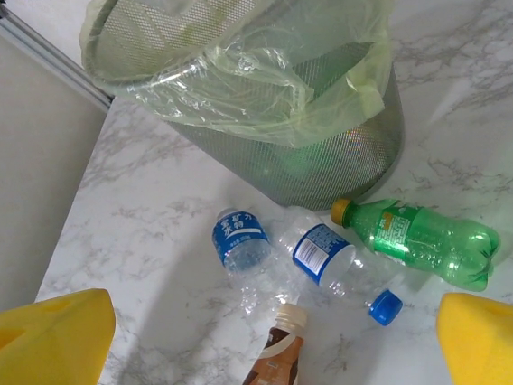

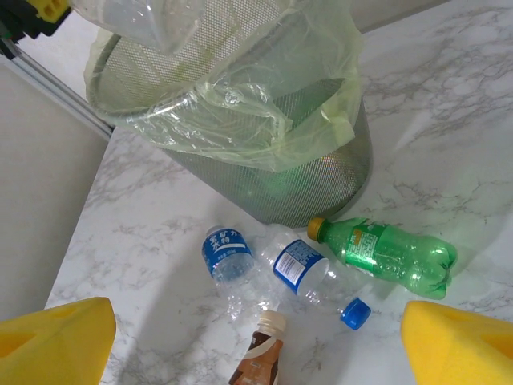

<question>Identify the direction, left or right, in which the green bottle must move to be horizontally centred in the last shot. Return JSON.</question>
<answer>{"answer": "left"}</answer>
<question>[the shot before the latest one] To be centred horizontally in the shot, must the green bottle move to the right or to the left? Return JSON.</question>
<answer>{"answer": "left"}</answer>
